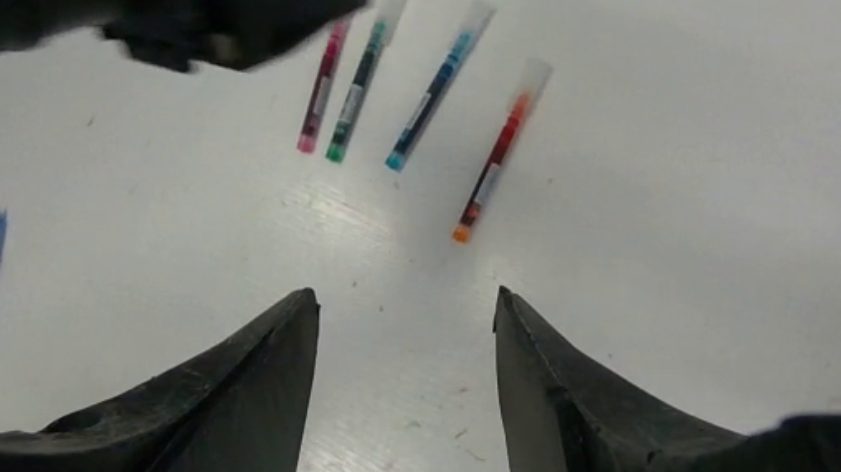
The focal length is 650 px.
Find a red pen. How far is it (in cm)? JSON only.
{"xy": [536, 73], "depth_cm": 45.9}
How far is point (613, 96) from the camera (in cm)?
44.3
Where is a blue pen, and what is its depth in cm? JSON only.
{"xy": [481, 12], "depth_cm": 48.1}
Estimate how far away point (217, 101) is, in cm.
51.6
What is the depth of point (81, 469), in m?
0.051
